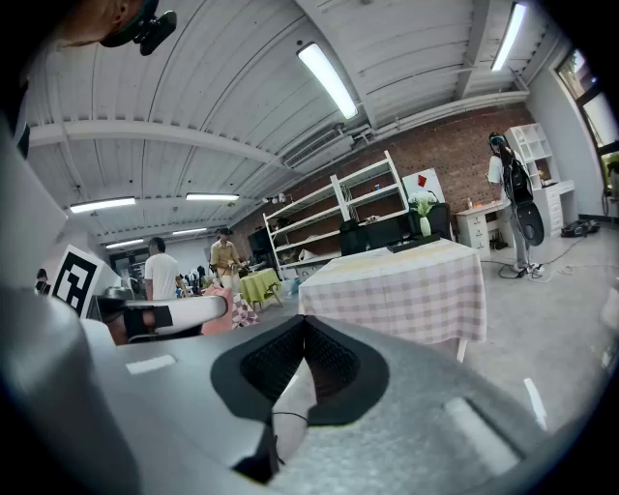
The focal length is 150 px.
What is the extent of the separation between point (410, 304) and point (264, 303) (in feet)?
9.362

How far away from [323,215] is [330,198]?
0.594 m

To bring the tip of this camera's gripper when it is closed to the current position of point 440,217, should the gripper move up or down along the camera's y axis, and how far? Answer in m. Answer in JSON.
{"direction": "up", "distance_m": 0.320}

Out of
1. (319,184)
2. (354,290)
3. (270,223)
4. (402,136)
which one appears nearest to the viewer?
(354,290)

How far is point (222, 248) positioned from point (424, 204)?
2.649 m

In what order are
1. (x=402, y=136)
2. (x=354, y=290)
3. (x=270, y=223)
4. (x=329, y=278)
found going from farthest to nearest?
(x=270, y=223), (x=402, y=136), (x=329, y=278), (x=354, y=290)

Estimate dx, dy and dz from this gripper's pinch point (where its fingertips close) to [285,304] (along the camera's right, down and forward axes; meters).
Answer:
(-0.361, 1.038, 2.417)

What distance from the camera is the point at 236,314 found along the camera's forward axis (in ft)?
4.421

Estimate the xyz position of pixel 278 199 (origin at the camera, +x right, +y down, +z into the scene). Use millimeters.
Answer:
(-657, -1046, 3306)

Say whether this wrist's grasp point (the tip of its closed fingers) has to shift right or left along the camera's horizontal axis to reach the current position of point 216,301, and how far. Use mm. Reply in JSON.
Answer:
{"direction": "left", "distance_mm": 86}

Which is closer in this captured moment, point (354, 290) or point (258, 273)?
point (354, 290)

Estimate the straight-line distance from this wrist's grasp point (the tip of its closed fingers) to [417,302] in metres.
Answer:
0.594

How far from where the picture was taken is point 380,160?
2.438m

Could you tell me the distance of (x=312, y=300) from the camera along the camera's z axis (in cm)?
69.4

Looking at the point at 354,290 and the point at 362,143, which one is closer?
the point at 354,290

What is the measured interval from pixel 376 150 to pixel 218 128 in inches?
109.45

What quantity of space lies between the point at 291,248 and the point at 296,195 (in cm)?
138.5

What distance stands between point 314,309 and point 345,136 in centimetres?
281.0

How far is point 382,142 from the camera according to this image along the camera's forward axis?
91.70 inches

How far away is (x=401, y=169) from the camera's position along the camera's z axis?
226.9cm

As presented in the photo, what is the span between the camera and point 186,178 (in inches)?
87.94

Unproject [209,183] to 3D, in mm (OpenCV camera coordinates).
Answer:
(-2146, -1356, 2758)

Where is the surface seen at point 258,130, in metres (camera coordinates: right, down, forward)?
(-0.728, -1.760, 1.852)

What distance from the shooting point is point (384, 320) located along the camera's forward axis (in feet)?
1.766

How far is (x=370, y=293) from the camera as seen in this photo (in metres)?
0.554

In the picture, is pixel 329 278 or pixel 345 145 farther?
pixel 345 145

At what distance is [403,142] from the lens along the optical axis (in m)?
2.118
